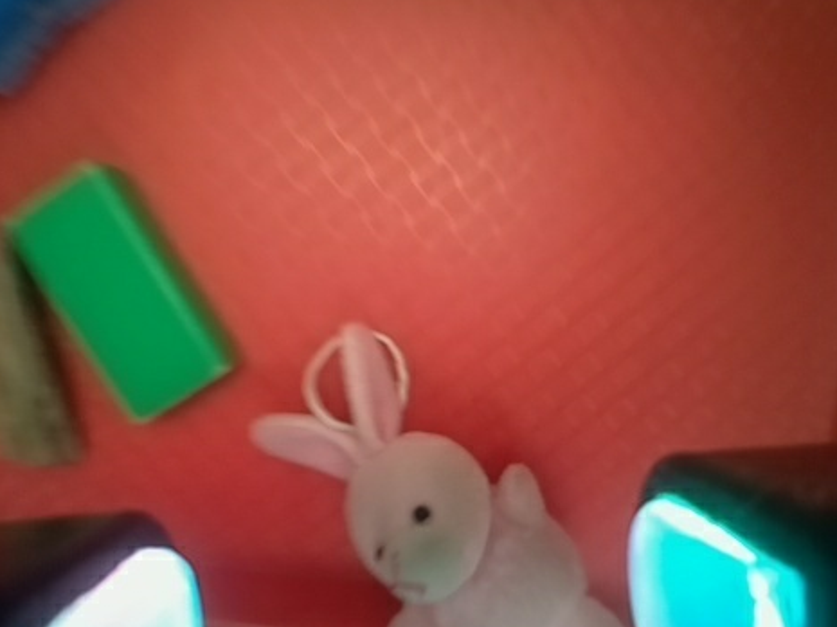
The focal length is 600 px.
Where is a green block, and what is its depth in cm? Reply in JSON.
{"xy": [87, 240], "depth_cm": 14.2}
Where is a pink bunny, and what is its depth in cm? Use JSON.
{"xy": [486, 573], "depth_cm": 13.7}
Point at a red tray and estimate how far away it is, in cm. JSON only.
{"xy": [611, 150], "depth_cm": 15.6}
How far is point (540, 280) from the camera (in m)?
0.16
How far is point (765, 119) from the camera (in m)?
0.16
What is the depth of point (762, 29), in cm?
15.5
